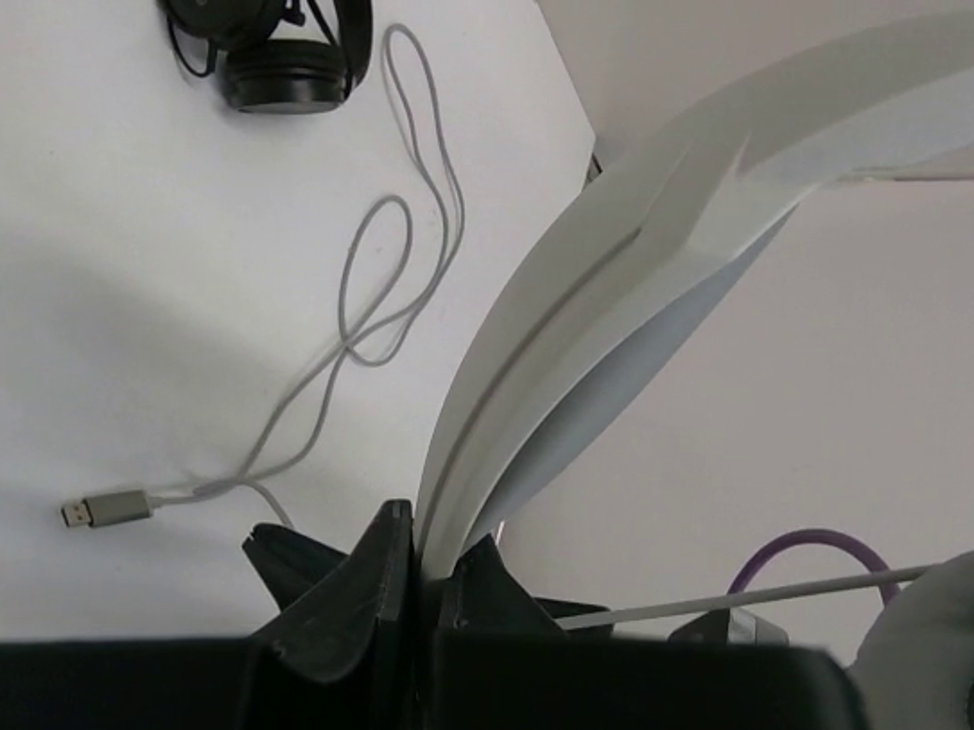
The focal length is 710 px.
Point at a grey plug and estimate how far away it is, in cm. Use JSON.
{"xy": [108, 510], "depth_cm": 39.7}
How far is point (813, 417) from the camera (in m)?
0.814
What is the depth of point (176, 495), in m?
0.443
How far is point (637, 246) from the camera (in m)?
0.083
